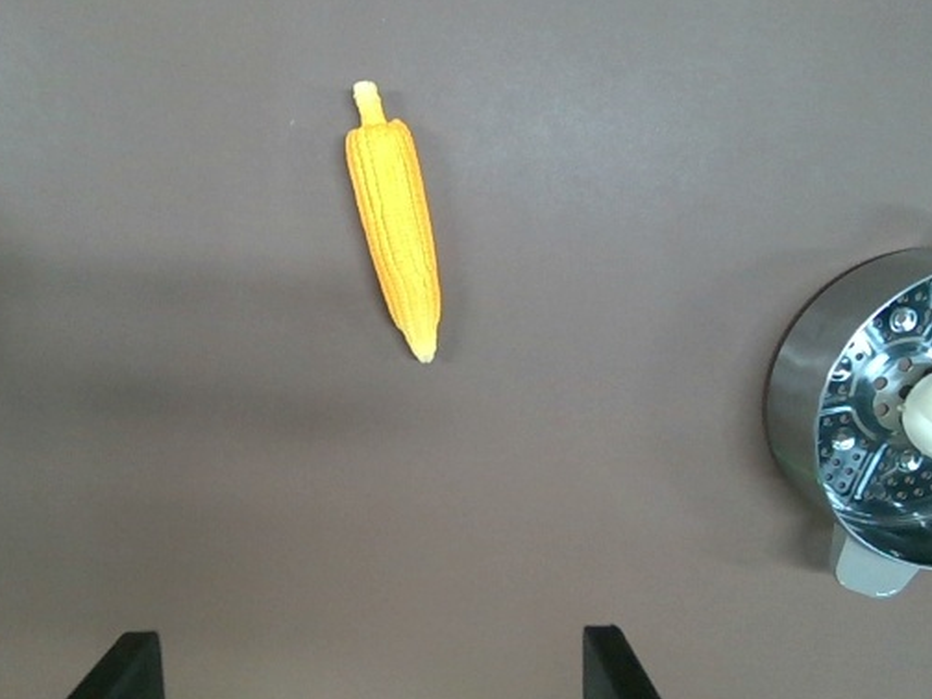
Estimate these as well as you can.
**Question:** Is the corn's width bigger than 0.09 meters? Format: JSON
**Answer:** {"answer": false}

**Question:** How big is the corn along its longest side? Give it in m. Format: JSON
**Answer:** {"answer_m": 0.211}

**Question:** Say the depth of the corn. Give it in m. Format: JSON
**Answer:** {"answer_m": 0.507}

